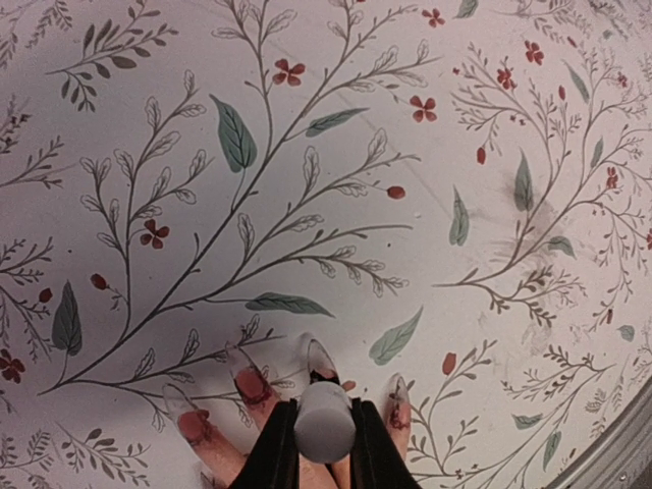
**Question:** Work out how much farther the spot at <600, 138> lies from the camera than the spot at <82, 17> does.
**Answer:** approx. 51mm

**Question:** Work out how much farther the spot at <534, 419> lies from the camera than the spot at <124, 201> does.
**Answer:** approx. 38mm

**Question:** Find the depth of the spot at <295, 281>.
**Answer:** approx. 138mm

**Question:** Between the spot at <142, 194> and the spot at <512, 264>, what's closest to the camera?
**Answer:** the spot at <142, 194>

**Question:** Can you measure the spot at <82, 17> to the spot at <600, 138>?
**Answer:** approx. 304mm

